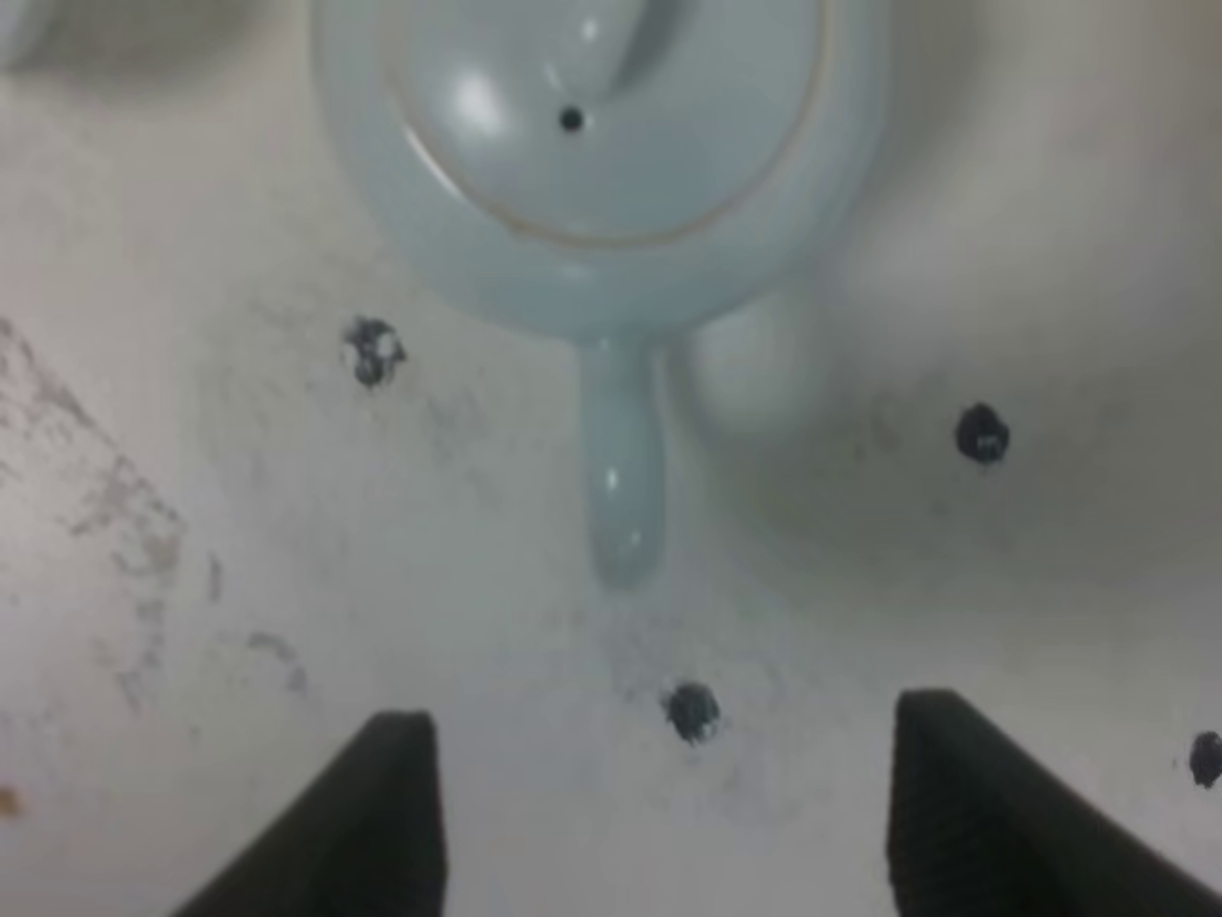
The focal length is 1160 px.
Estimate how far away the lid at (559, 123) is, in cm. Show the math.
Physical size ≈ 4.3 cm
Endpoints: (403, 123), (799, 123)
Size in pixels = 799 - 403 = 396 px
Depth = focal length · physical size / size in pixels = 1160 · 4.3 / 396 = 12.6 cm
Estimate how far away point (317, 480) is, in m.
0.20
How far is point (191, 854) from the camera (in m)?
0.21
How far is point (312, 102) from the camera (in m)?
0.19
